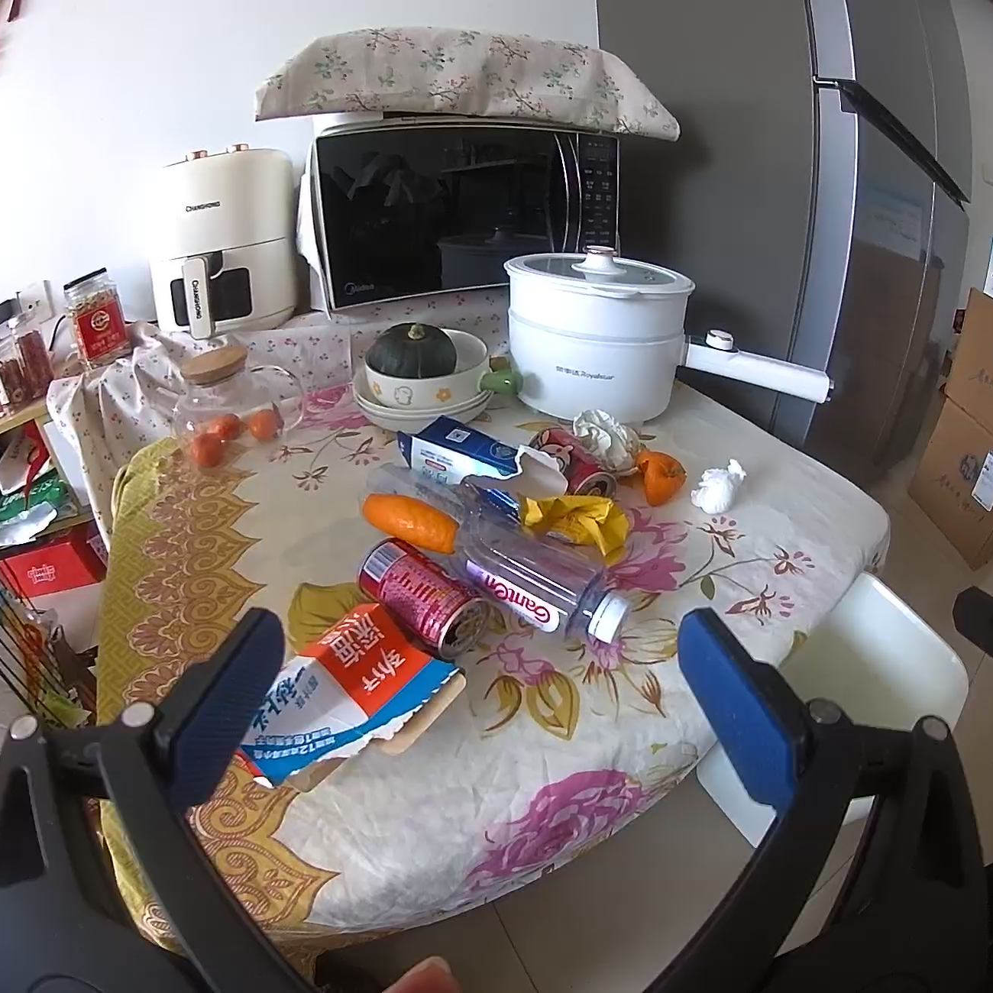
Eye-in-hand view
> At which pixel can you see the microwave, and how far away, in m? (Use can't see it if it's out of view.)
(462,207), 0.560 m
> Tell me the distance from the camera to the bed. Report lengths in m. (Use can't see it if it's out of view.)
can't see it
> Where in the image can you see the dark squash? (Use can't see it if it's out of view.)
(412,352)
> At which pixel can you see the torn orange-and-blue carton, and how far away, in m? (Use can't see it if it's out of view.)
(347,688), 0.247 m
